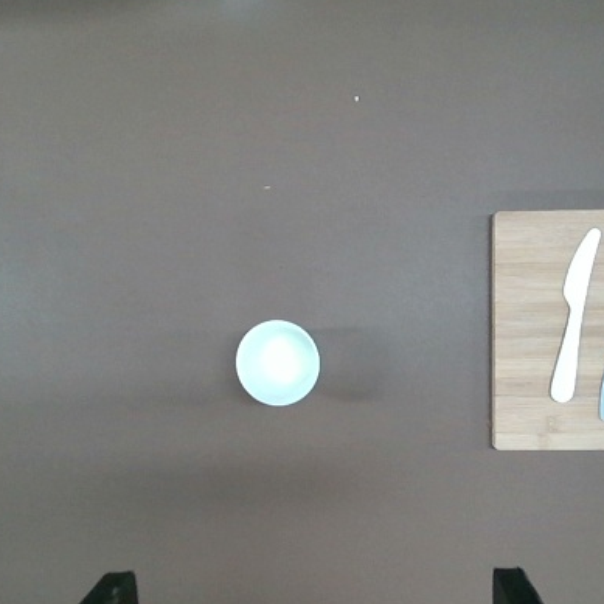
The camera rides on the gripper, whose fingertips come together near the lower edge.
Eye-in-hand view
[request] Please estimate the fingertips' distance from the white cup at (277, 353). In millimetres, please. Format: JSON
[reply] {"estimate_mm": 384}
